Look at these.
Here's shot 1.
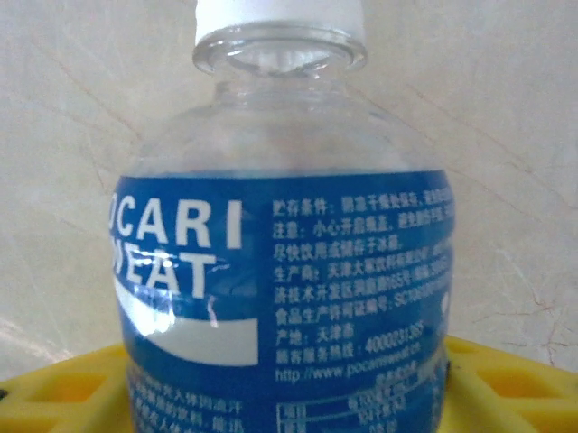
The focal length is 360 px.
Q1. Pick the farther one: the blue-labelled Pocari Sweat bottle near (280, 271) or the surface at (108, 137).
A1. surface at (108, 137)

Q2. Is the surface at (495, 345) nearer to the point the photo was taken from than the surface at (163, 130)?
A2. no

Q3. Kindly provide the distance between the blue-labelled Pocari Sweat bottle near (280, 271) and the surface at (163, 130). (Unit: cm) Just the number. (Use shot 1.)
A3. 6.3

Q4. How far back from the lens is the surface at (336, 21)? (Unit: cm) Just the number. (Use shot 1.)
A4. 7.0

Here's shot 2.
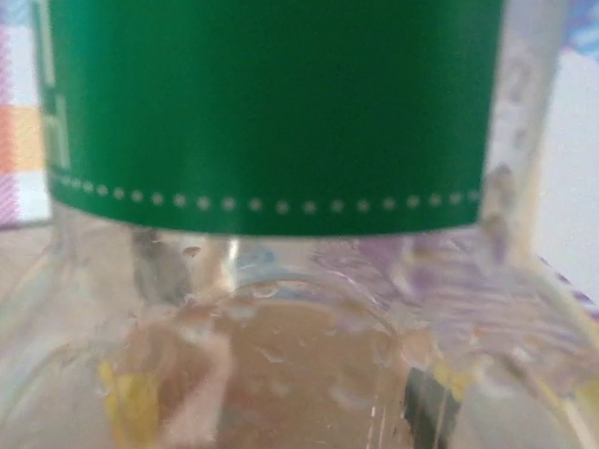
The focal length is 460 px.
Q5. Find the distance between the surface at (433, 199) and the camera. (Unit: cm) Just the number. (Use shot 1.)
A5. 6.3

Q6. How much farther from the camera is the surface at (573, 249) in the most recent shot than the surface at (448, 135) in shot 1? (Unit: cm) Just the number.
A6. 12.6

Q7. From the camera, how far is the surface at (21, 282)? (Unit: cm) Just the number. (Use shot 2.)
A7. 50.3

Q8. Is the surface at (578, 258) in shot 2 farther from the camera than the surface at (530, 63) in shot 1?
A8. yes

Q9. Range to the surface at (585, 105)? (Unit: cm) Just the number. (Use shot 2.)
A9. 21.9

